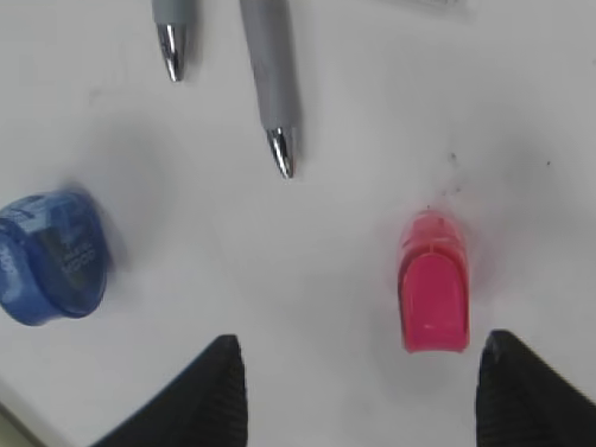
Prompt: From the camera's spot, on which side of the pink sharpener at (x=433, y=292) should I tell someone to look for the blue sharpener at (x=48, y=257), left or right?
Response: left

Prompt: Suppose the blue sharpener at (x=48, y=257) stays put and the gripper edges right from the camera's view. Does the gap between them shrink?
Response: no

